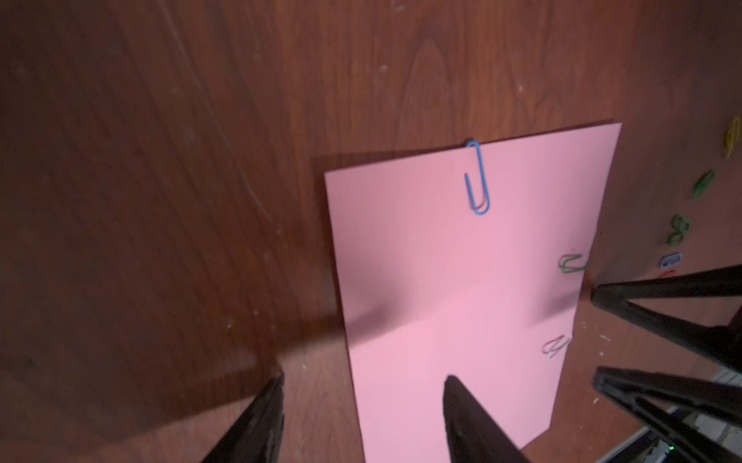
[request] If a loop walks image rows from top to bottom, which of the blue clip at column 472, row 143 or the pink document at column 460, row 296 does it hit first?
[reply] The blue clip.
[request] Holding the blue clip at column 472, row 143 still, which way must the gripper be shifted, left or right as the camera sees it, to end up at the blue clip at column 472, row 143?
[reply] Right.
